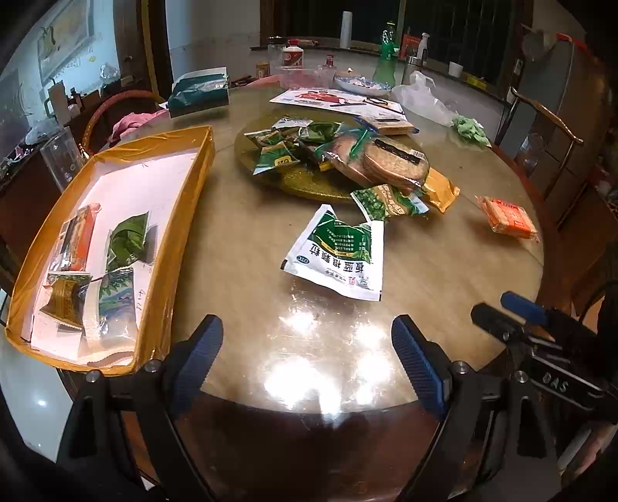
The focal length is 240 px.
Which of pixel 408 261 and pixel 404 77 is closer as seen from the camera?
pixel 408 261

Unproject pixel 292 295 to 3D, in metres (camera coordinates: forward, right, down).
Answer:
(0.208, -0.012, 0.036)

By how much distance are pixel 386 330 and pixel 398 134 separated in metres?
0.358

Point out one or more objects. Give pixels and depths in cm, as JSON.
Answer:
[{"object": "yellow-rimmed tray", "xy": [193, 185], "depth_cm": 20.7}, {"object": "gold turntable", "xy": [309, 189], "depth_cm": 26.8}, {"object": "round table", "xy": [247, 239], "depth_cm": 24.3}, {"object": "yellow pouch", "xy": [440, 189], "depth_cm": 24.1}, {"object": "green-and-white sachet", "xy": [340, 255], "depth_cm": 18.3}]

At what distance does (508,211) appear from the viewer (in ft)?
0.786

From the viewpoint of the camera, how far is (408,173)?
0.723 feet

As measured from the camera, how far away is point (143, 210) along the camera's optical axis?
0.220 m

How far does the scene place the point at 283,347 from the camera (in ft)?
0.588

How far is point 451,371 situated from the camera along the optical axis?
6.7 centimetres

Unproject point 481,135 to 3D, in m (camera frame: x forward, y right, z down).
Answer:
(0.449, 0.469, -0.320)

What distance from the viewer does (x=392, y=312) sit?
0.657 ft

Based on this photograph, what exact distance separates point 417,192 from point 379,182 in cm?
4.2

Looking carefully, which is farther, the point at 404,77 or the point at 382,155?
the point at 404,77

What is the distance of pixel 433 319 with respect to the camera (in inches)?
7.71

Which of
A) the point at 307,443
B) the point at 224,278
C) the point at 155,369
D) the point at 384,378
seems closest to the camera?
the point at 155,369

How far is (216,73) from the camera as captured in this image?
0.388 m

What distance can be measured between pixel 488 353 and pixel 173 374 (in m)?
0.258

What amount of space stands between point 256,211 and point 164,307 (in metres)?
0.162
